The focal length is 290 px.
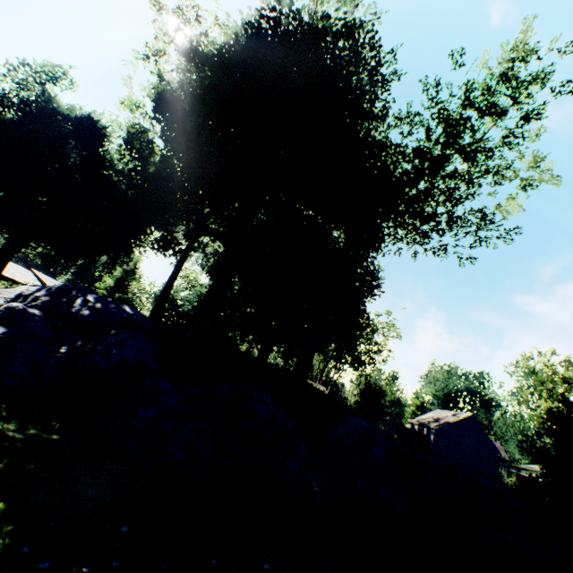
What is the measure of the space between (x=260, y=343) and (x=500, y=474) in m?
42.8

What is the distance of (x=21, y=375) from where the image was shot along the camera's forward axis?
668 centimetres

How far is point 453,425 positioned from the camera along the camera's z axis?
46750 mm

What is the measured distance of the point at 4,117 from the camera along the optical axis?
30094 millimetres

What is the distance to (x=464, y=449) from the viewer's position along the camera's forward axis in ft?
149

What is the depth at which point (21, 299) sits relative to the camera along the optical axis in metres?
9.05

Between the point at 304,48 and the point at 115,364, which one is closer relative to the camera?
the point at 115,364

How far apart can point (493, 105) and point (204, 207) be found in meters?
19.2

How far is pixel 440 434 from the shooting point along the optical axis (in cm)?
4625

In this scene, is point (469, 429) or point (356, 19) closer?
point (356, 19)

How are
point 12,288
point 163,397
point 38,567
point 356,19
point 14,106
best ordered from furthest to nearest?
point 14,106
point 356,19
point 12,288
point 163,397
point 38,567

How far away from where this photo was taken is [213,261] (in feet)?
119

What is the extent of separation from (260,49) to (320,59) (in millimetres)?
4864

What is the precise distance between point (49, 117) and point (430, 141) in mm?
38925

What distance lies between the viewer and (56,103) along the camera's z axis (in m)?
32.2

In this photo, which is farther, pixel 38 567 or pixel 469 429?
pixel 469 429

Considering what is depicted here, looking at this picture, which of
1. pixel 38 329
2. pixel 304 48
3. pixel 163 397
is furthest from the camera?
pixel 304 48

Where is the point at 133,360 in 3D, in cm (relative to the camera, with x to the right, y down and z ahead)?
(-403, 195, 756)

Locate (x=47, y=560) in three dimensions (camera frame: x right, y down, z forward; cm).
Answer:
(-238, 273, 286)

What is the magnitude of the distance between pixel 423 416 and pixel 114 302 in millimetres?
60901

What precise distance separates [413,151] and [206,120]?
1801 cm

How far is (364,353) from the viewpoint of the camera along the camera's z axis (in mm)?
55719

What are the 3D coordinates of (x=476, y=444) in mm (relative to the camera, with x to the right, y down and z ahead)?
(30464, 25303, 45875)
